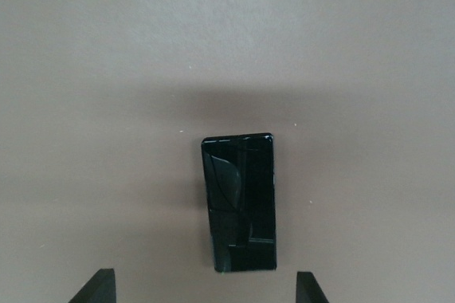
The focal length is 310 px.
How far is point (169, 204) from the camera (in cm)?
33.3
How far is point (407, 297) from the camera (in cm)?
37.9
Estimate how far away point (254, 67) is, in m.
0.29
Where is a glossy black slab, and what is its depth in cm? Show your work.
Pixel: (237, 161)
Edges: (208, 204), (274, 201)
Span in the image = √((274 - 208)² + (204 - 201)²) = 66 px
Physical span ≈ 6.9 cm
Depth = focal length · physical span / span in the image = 310 · 6.9 / 66 = 32.4 cm
